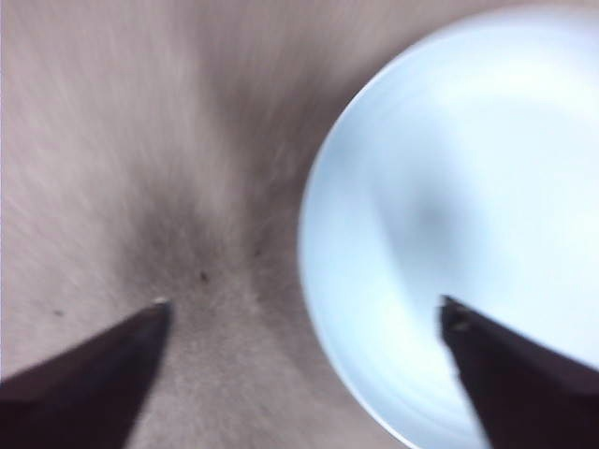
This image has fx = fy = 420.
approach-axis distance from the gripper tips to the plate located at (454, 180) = 9.8 centimeters
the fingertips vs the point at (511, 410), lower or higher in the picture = higher
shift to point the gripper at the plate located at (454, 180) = 7.1 centimeters right, 1.9 centimeters up
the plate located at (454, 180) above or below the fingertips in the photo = above
